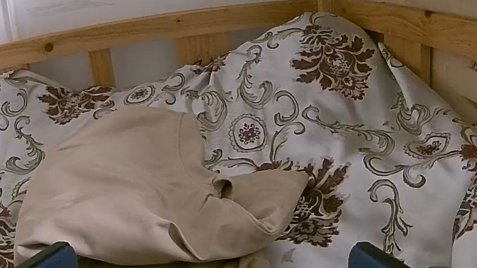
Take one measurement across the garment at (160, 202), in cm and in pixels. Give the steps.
Actual span ≈ 32.1 cm
Edge pixels: (17, 221), (306, 184)
Apparent span = √((306 - 17)² + (221 - 184)²) = 291 px
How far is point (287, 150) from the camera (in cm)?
59.1
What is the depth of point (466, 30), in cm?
49.2
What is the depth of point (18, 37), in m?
0.89
